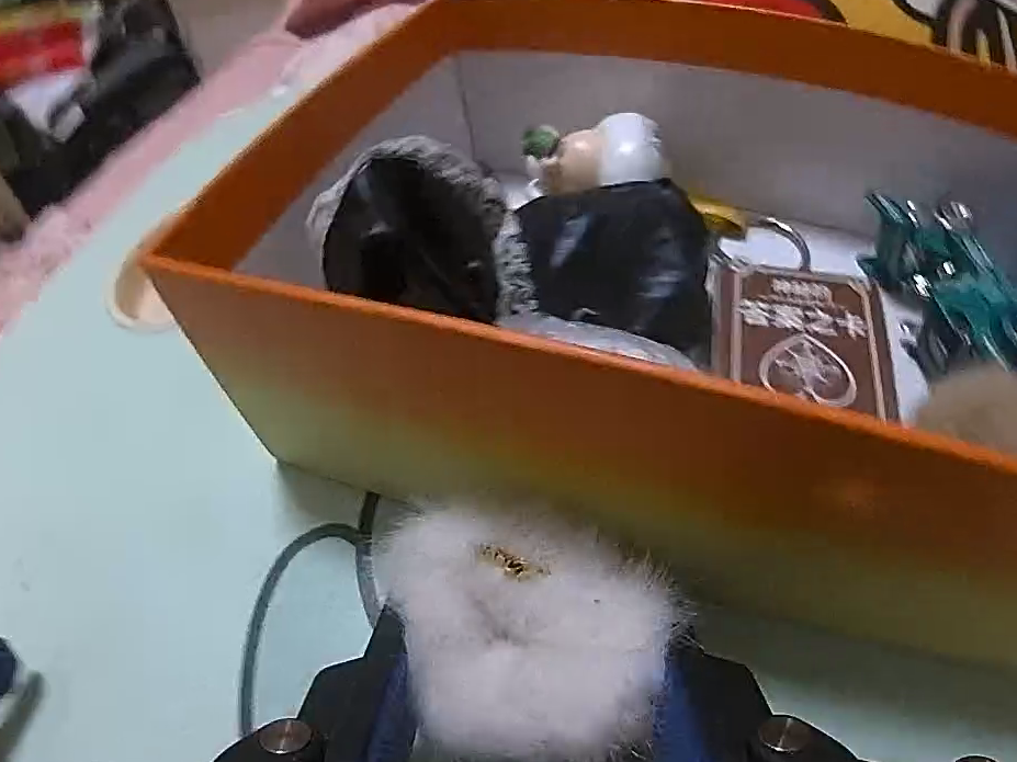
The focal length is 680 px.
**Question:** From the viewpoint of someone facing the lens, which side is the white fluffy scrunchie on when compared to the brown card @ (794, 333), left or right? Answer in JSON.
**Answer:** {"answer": "right"}

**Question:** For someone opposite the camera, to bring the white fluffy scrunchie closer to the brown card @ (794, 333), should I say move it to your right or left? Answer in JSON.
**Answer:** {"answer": "left"}

